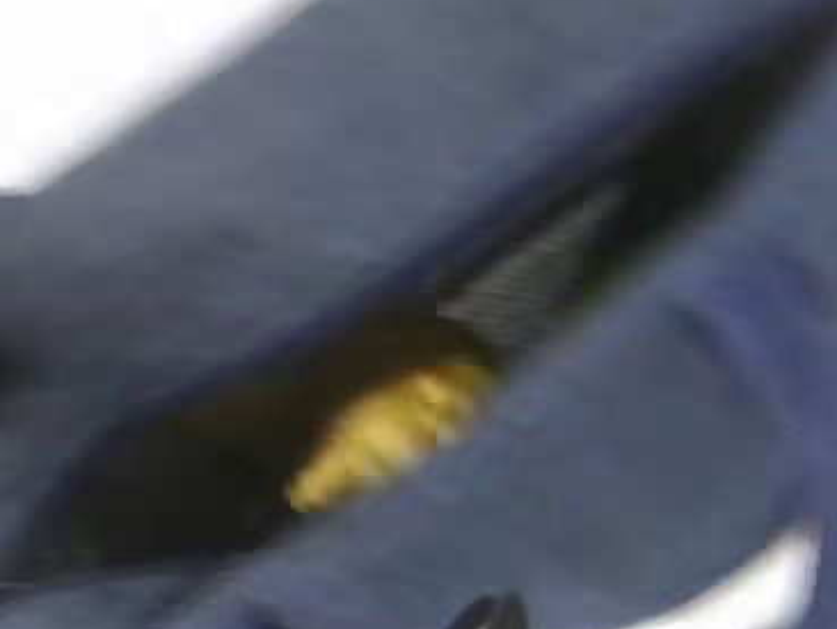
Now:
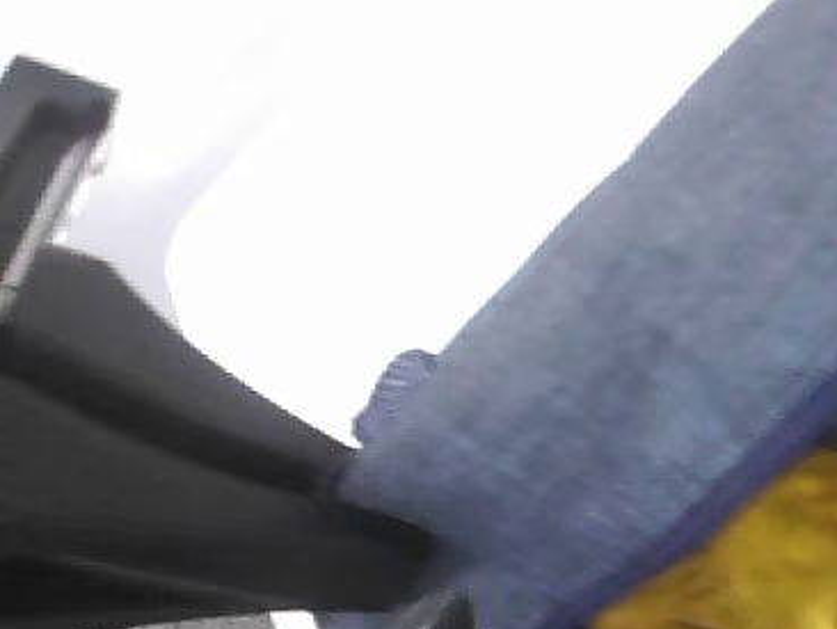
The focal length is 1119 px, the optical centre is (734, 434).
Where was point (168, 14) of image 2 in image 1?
out of view
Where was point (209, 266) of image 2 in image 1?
out of view
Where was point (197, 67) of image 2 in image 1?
out of view
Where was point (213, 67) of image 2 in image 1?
out of view
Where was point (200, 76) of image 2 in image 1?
out of view
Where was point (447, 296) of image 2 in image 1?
out of view
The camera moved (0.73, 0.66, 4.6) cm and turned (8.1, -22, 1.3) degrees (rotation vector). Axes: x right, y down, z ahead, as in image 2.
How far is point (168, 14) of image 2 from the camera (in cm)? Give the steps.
Match in image 1: out of view, so can't triangulate
Depth ≈ 60.5 cm
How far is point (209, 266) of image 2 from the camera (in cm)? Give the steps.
Match in image 1: out of view, so can't triangulate
Depth ≈ 62.8 cm
